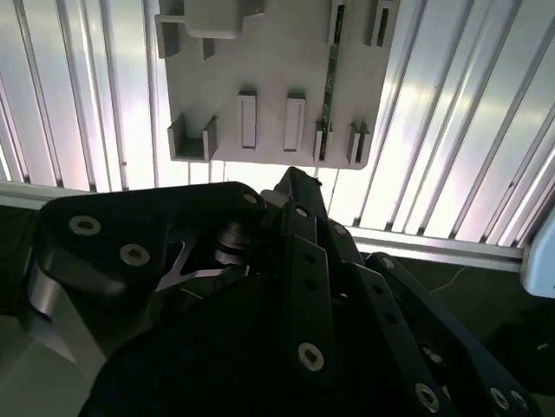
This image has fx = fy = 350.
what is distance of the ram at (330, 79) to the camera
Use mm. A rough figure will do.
The image puts the ram at (330, 79) at a depth of 318 millimetres.
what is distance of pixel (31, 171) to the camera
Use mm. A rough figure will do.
The image puts pixel (31, 171) at a depth of 398 millimetres.
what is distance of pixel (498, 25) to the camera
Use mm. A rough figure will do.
The image puts pixel (498, 25) at a depth of 298 millimetres.
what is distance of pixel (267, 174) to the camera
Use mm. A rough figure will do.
The image puts pixel (267, 174) at a depth of 387 millimetres.
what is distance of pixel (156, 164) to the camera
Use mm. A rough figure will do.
The image puts pixel (156, 164) at a depth of 388 millimetres.
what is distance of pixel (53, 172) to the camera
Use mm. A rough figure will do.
The image puts pixel (53, 172) at a depth of 398 millimetres.
